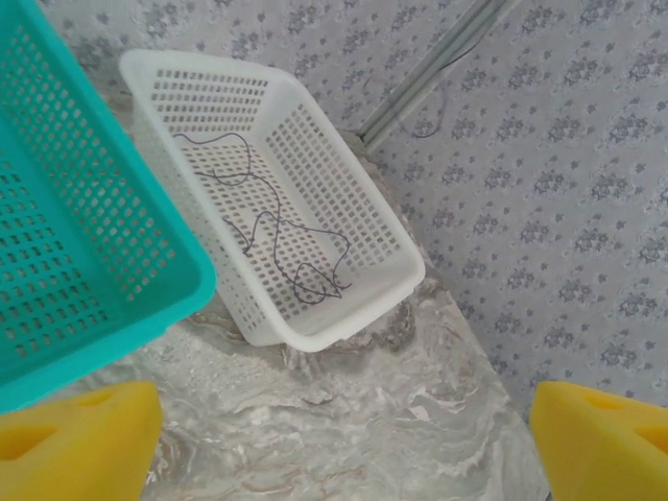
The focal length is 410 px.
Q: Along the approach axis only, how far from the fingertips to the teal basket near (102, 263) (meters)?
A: 0.253 metres.
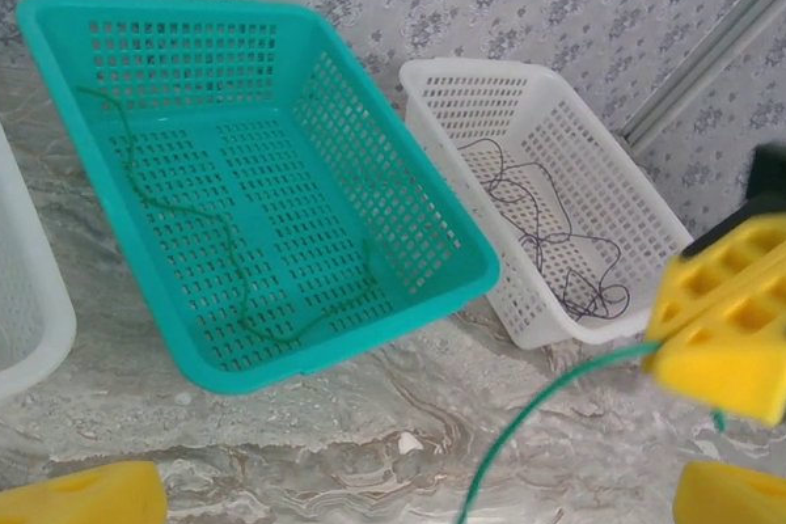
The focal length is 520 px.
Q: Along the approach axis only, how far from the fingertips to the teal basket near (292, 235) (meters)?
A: 0.393 metres.
